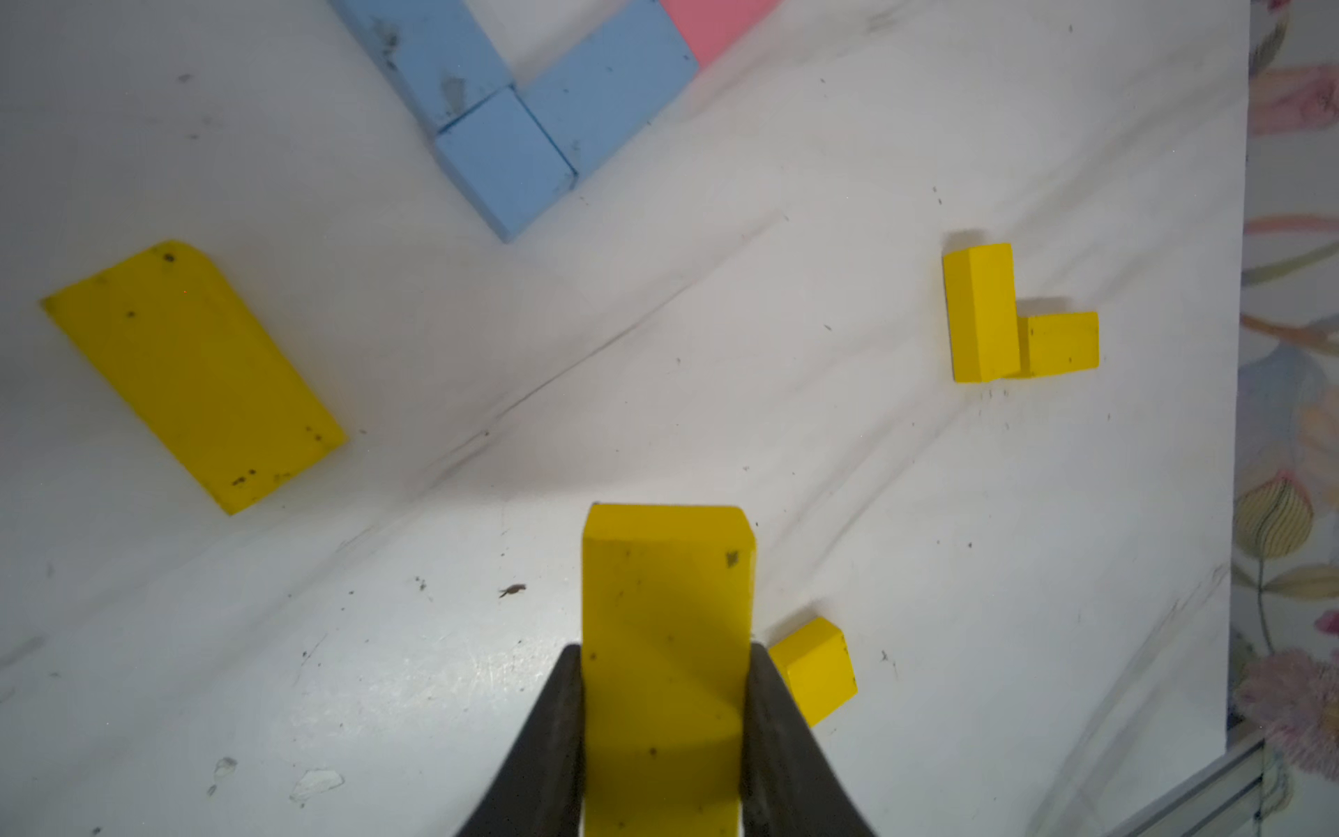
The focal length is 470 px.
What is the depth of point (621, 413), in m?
0.17
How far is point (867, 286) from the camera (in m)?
0.21
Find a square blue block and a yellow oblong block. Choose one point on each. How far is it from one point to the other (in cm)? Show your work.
Square blue block: pixel (499, 158), depth ≈ 14.1 cm
Yellow oblong block: pixel (160, 323), depth ≈ 11.4 cm
Gap in the image plane ≈ 8.9 cm
Depth gap = 14.1 - 11.4 = 2.7 cm
Distance = sqrt(gap in the image plane^2 + depth gap^2) = sqrt(8.9^2 + 2.7^2) = 9.3 cm
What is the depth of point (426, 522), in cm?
15.1
